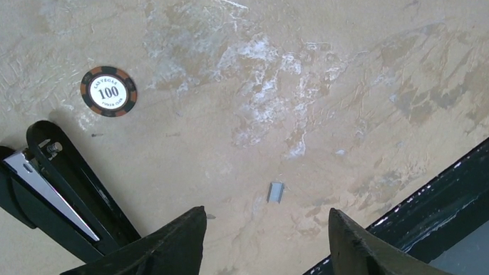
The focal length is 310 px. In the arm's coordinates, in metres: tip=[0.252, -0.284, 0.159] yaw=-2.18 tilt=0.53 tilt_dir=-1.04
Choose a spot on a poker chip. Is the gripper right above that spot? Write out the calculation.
Poker chip: pixel (109, 95)
Where the gripper would land: (235, 134)
Error right in the picture: about -0.099 m
Error up in the picture: about 0.039 m
Picture right, in the arm's axes = (cos(yaw), sin(yaw)) = (cos(-2.18), sin(-2.18)) = (-0.572, -0.820)
Picture up, in the arm's axes = (-sin(yaw), cos(yaw)) = (0.820, -0.572)
Move = error right * picture right + error up * picture up = -0.099 * (-0.572, -0.820) + 0.039 * (0.820, -0.572) = (0.089, 0.059) m
New position = tip + move = (0.252, -0.284) + (0.089, 0.059) = (0.341, -0.225) m
Distance to move = sqrt(0.089^2 + 0.059^2) = 0.107 m
Lined up (within 0.02 m)? 0.107 >= 0.02, so no
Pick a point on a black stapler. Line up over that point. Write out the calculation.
Black stapler: pixel (38, 179)
Where the gripper would land: (235, 134)
Error right in the picture: about -0.154 m
Error up in the picture: about -0.020 m
Picture right, in the arm's axes = (cos(yaw), sin(yaw)) = (cos(-2.18), sin(-2.18)) = (-0.572, -0.820)
Picture up, in the arm's axes = (-sin(yaw), cos(yaw)) = (0.820, -0.572)
Move = error right * picture right + error up * picture up = -0.154 * (-0.572, -0.820) + (-0.020) * (0.820, -0.572) = (0.072, 0.138) m
New position = tip + move = (0.252, -0.284) + (0.072, 0.138) = (0.324, -0.146) m
Distance to move = sqrt(0.072^2 + 0.138^2) = 0.156 m
Lined up already (within 0.02 m)? 0.156 >= 0.02, so no
